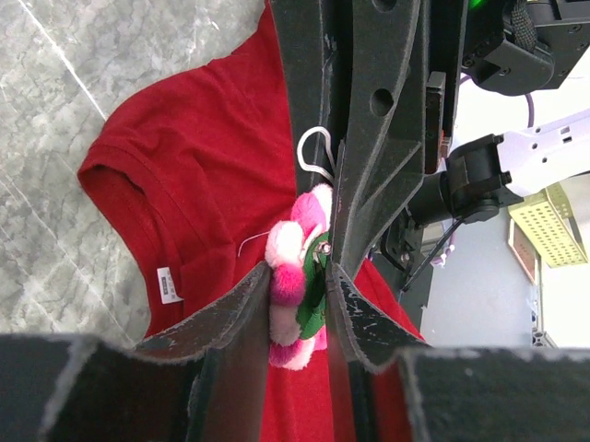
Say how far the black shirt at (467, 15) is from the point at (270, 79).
This photo doesn't show any black shirt.
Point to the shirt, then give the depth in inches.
(194, 176), 12.3 in
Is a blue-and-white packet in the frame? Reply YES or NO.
NO
